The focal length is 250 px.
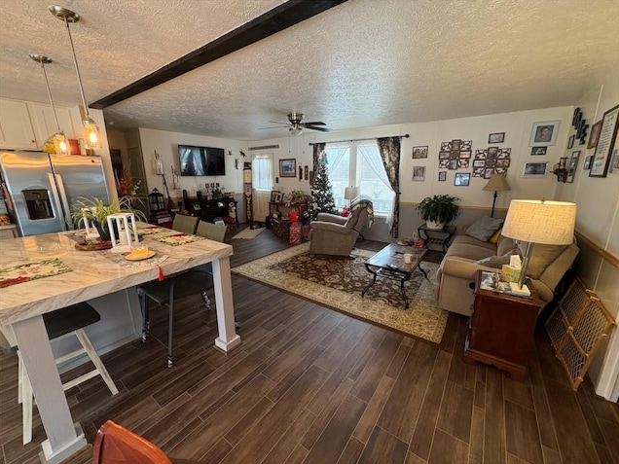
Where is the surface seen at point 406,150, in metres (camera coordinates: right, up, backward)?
(1.85, 1.56, -4.68)

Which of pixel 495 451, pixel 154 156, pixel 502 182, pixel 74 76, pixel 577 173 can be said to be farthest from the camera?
pixel 154 156

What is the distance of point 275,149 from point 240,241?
275 cm

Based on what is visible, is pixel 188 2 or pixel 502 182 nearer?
pixel 188 2

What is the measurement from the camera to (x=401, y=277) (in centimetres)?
289

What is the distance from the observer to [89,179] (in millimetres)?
3231

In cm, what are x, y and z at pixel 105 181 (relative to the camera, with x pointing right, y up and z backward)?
(-282, 70, -339)

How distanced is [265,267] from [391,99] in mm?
2883

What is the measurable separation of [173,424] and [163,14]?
2.41m

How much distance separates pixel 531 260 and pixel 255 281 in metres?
2.91

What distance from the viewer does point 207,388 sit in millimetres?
1700

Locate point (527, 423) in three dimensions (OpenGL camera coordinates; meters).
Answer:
(1.30, -1.14, -1.45)

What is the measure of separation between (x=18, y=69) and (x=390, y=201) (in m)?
5.16

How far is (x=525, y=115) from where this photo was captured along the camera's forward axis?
3670 mm

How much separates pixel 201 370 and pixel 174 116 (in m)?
3.78

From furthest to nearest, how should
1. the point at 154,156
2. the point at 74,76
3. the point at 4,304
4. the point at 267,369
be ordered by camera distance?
the point at 154,156 > the point at 74,76 > the point at 267,369 > the point at 4,304

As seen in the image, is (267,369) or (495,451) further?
(267,369)

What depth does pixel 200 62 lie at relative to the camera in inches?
75.5

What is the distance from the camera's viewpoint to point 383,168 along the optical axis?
4.94 meters

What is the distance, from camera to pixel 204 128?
505 cm

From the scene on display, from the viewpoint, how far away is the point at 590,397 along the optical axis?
162cm

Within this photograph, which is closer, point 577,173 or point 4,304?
point 4,304

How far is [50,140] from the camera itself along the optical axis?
298cm
